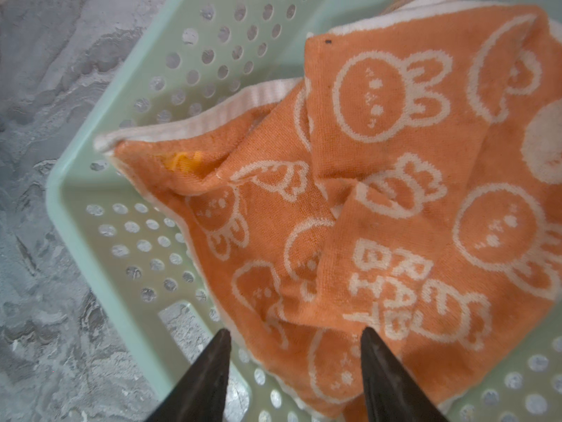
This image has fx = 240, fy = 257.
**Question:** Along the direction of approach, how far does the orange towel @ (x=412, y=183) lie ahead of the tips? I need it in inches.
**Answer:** 2.6 inches from the fingertips.

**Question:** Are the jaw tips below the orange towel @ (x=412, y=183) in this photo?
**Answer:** Yep.

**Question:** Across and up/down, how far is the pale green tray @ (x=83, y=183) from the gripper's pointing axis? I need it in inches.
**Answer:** It's 4.8 inches to the left and 1.4 inches up in the gripper's frame.

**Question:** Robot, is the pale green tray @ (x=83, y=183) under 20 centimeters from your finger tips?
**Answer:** yep

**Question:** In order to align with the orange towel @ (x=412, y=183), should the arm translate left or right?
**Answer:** Right, judging by the image.

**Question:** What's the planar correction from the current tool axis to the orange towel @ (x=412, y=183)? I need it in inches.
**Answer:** In the tool frame, pointing the fingers straight at the orange towel @ (x=412, y=183) calls for a shift of 2.8 inches to the right and 1.5 inches up.

